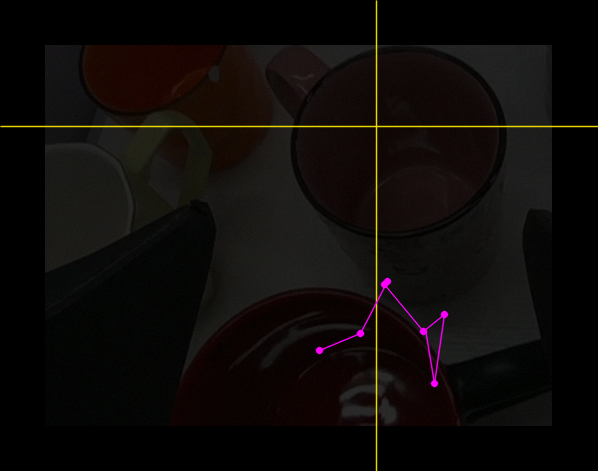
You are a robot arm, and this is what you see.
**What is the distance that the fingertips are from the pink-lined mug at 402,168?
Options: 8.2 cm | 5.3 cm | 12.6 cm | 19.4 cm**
19.4 cm

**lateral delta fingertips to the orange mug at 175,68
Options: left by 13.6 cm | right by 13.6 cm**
left by 13.6 cm

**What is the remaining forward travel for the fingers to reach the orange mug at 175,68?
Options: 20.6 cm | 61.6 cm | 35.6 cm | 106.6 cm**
20.6 cm

